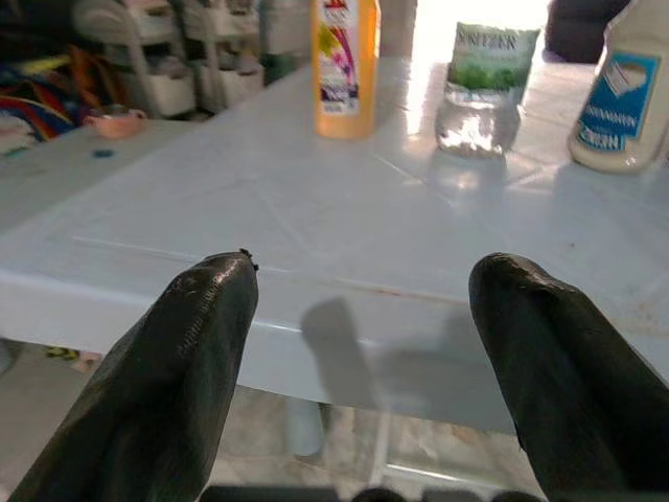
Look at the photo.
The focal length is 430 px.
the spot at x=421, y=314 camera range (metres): 0.18
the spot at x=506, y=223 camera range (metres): 0.25
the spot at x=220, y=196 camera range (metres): 0.27
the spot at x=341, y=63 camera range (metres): 0.33
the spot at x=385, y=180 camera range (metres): 0.29
